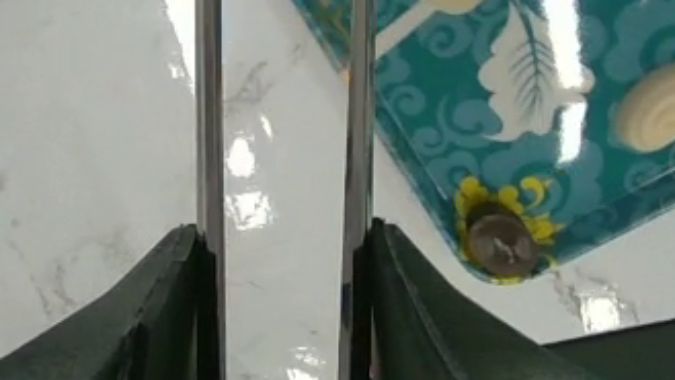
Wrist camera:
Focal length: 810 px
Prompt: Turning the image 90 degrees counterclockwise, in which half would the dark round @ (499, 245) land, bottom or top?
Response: top

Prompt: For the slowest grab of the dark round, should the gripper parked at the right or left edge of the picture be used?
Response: left

